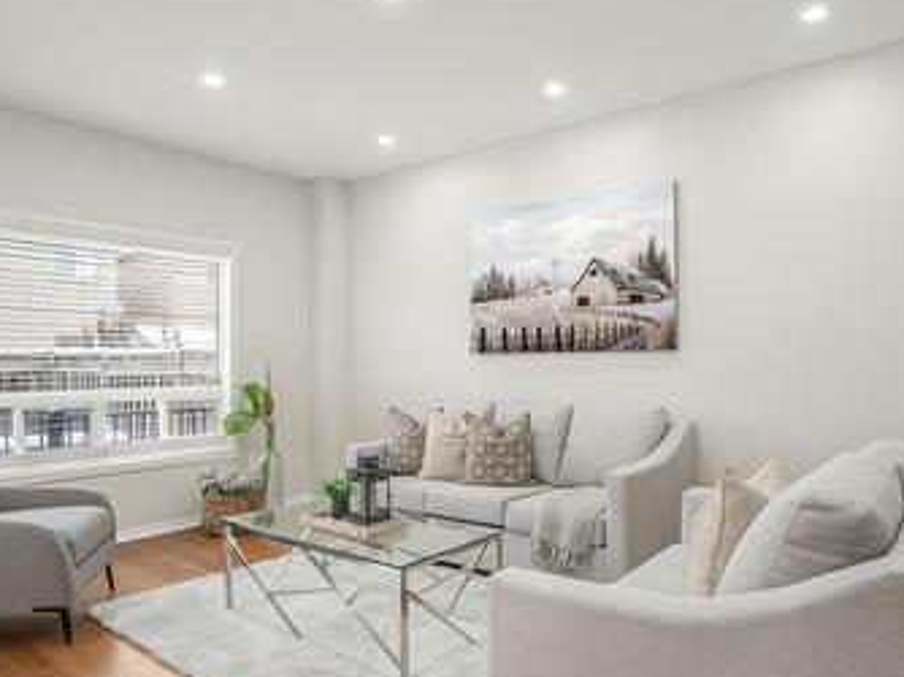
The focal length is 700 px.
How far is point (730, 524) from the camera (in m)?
1.777
